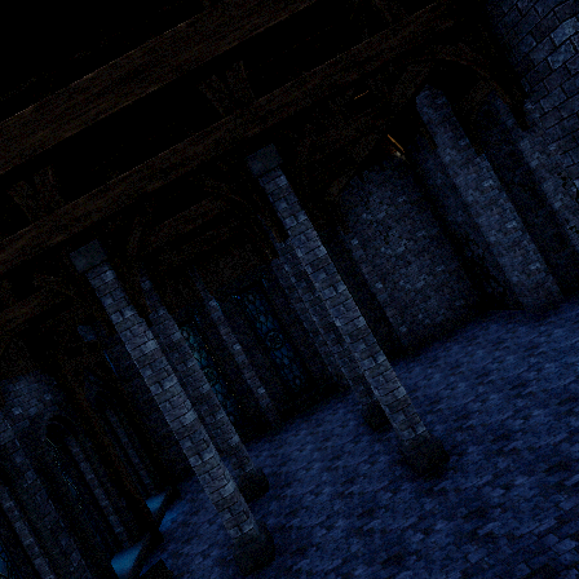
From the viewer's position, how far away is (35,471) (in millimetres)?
8360

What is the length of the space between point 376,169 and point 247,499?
41.8ft

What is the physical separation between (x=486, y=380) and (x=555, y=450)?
12.6 ft

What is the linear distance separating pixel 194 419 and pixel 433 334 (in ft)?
37.6

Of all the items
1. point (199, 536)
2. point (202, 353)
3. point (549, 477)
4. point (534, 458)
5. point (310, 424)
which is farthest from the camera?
point (202, 353)

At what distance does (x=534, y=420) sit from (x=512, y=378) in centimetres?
228

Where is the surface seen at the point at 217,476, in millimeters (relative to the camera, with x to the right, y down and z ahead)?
(-1452, 3731, 8003)

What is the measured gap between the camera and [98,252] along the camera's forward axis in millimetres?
7931

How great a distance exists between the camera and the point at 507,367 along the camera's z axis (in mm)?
11252

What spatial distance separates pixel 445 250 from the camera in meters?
16.9

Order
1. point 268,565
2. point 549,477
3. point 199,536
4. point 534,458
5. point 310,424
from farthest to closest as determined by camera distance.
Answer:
point 310,424 → point 199,536 → point 268,565 → point 534,458 → point 549,477

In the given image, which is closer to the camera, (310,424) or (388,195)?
(310,424)

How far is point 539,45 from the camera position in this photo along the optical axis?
219 inches

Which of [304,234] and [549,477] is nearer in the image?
[549,477]

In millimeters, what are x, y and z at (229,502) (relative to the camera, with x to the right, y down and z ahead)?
(-1219, 4242, 7997)

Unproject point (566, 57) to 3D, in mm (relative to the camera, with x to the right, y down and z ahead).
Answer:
(3241, -2729, 5324)

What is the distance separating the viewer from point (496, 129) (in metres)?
14.1

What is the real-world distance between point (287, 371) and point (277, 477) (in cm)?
535

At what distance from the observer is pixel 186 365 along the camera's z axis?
11.0 m

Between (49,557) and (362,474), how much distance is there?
21.9ft

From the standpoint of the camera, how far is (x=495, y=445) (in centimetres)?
824

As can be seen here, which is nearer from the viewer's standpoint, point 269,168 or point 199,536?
point 269,168

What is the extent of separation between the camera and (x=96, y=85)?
11.4 feet
